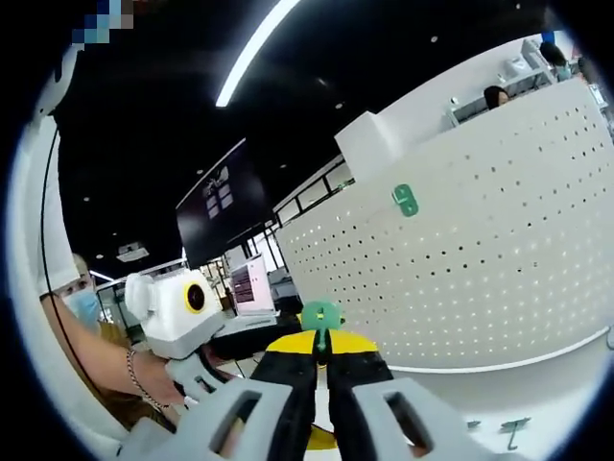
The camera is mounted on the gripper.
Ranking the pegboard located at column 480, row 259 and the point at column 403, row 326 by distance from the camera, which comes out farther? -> the point at column 403, row 326
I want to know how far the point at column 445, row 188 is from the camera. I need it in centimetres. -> approx. 21.5 centimeters
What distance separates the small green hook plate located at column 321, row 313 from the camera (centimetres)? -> approx. 12.6 centimeters
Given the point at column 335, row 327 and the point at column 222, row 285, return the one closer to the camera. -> the point at column 335, row 327
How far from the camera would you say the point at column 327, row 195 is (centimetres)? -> approx. 412.9 centimeters
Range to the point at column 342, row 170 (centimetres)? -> approx. 371.2 centimeters
